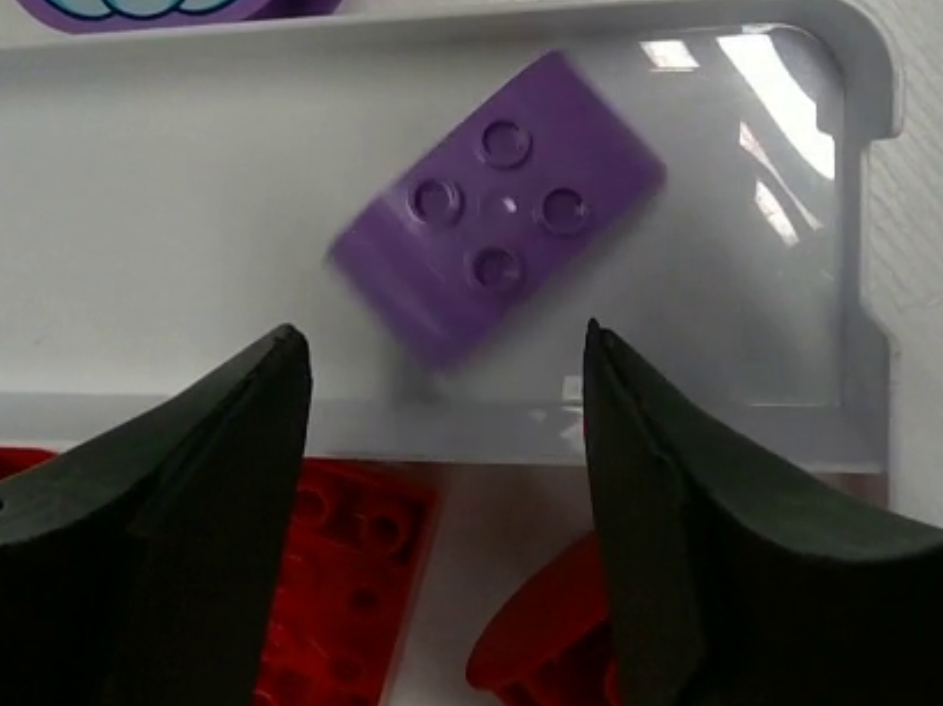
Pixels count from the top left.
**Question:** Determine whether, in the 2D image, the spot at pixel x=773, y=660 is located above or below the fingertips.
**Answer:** Below

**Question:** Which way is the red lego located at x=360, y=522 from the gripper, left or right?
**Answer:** Left

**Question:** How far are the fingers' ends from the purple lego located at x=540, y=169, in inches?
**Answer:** 1.5 inches

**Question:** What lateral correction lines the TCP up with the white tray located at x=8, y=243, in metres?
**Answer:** 0.107 metres left

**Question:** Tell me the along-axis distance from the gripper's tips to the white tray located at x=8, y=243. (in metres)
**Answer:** 0.053 metres

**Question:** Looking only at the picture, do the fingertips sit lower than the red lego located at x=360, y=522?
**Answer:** No

